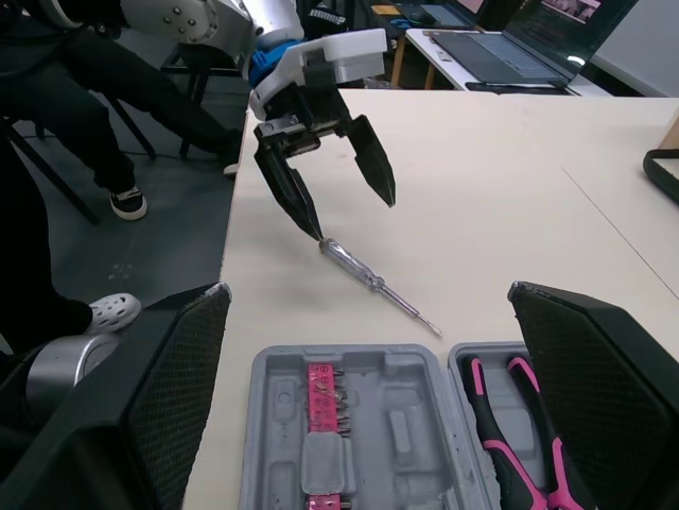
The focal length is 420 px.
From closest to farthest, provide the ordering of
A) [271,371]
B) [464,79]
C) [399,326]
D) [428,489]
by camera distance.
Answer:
[428,489] < [271,371] < [399,326] < [464,79]

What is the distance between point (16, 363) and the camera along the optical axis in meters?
0.339

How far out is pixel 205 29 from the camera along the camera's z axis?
301mm

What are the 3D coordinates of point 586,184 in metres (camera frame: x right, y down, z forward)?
(0.307, -0.094, 0.514)

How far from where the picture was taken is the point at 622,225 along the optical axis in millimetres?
453

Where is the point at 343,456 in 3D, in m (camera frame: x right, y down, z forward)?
(0.002, 0.105, 0.222)

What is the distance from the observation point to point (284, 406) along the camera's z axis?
253 millimetres

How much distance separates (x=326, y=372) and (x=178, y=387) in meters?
0.194

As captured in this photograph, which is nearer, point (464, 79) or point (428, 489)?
point (428, 489)

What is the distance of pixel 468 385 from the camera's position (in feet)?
0.845

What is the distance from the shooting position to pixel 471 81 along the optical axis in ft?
3.556

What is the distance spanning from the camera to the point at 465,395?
25.1cm

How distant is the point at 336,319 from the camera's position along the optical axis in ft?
1.061

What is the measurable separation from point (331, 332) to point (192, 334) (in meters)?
0.238

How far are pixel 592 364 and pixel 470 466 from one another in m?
0.175

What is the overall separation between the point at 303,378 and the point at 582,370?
0.210 metres

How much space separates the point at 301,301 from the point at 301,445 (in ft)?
0.398

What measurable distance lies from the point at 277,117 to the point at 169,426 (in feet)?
0.856

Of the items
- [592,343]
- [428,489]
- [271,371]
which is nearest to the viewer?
[592,343]

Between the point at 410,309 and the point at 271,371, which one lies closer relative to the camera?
the point at 271,371

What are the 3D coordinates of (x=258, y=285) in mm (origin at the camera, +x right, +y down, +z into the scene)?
(-67, 21, 339)

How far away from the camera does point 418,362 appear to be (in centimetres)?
26.6
